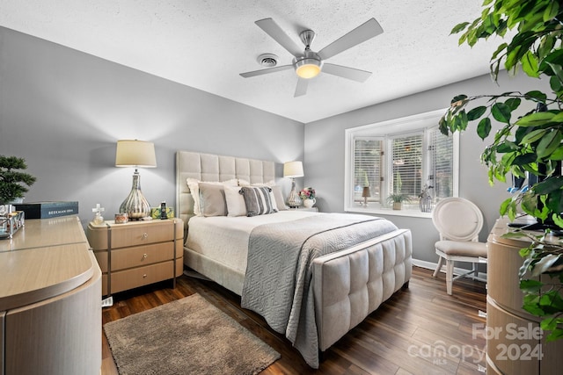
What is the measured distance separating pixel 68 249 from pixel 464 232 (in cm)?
367

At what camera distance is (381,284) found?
6.56 feet

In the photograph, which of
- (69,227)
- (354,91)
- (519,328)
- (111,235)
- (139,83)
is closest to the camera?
(519,328)

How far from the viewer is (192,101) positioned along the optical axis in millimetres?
3270

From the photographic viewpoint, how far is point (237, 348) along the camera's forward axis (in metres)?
1.59

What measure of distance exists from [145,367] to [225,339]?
0.50m

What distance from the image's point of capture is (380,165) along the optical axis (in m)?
4.10

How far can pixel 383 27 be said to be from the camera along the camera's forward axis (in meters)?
2.05

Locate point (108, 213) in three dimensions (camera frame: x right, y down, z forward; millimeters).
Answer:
(-1981, 302, 2621)

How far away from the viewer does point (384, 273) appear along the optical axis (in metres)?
2.08

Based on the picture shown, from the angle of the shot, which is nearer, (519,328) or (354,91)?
(519,328)

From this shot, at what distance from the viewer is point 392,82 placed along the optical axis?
121 inches

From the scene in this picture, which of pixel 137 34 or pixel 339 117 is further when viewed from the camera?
pixel 339 117

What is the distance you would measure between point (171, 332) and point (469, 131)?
12.9 ft

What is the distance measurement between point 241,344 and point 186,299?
93 centimetres

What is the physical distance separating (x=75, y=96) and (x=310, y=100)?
9.84 feet

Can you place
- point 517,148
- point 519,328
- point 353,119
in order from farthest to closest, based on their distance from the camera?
1. point 353,119
2. point 519,328
3. point 517,148

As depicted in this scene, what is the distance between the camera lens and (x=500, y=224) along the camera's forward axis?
4.81 ft

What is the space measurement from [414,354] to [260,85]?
3.27 m

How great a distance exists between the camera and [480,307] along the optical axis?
218cm

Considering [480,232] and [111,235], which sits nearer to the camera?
[111,235]

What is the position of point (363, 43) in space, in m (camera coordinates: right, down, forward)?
(0.81, -1.43, 2.26)

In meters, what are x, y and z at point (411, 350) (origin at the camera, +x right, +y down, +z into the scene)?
(0.90, 1.14, 1.59)
